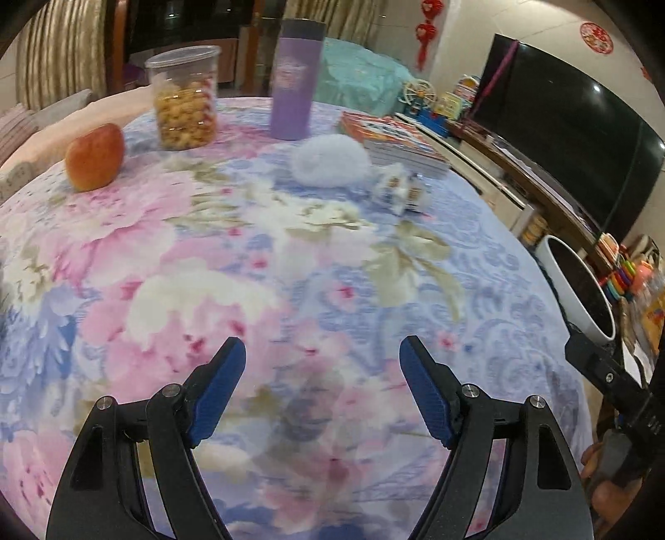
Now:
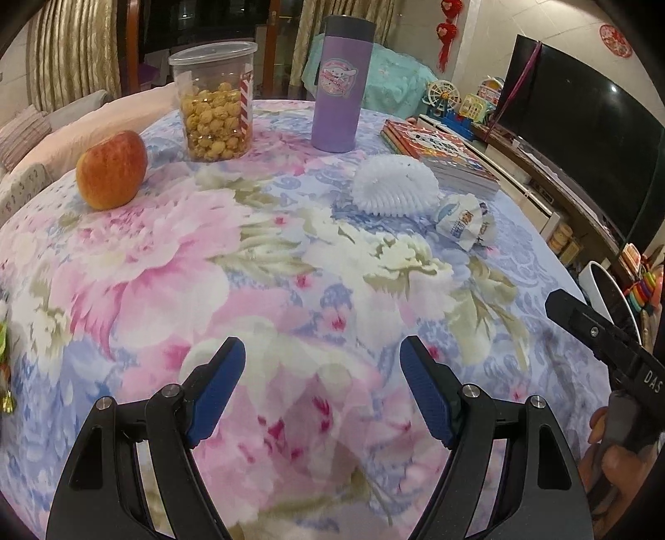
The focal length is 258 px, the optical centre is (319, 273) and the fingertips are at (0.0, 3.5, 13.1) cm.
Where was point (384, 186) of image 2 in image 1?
[320, 161]
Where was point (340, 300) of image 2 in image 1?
[264, 245]
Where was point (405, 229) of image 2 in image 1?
[337, 197]
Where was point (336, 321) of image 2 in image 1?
[258, 262]
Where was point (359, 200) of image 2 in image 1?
[297, 174]
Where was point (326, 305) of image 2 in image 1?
[250, 249]
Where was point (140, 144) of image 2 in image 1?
[120, 135]
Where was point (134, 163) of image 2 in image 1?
[114, 150]
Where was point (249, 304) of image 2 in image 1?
[189, 249]
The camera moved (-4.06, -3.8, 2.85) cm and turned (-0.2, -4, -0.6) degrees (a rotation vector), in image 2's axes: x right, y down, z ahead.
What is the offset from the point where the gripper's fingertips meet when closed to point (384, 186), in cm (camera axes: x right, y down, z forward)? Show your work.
Same point in image 1: (320, 161)
Lens distortion: too large to triangulate
Depth ≈ 21.4 cm
Right of the camera ≈ 5.7 cm
Down from the camera ≈ -7.7 cm
Offset = (right, down, depth) - fingertips = (5.7, -7.7, 21.4) - (0.0, 3.5, 13.1) = (5.7, -11.2, 8.3) cm
Would closing now pinch that exact spot? no
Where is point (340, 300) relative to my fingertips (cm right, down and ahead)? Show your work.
Same point in image 1: (264, 245)
Lens distortion: small
Corrected for the turn = (264, 245) rotated by (0.2, 4, 0.6) degrees = (283, 244)
Parallax in x = 283 - 340 = -57 px
Pixels from centre = 283 - 319 = -36 px
Depth = (focal length * move right - pixels from centre * move ahead) / parallax = (258 * (-4.06) - (-36) * 2.85) / (-57) = (-1047.48 - (-102.6)) / (-57) = -944.88 / (-57) = 16.6 cm
Right of the camera = (x - centre x) * depth / focal length = (340 - 319) * 16.6 / 258 = 1.4 cm
Down from the camera = (y - centre y) * depth / focal length = (300 - 273) * 16.6 / 258 = 1.7 cm
Offset = (right, down, depth) - fingertips = (1.4, 1.7, 16.6) - (0.0, 3.5, 13.1) = (1.4, -1.8, 3.5) cm
Would closing now pinch that exact spot? no
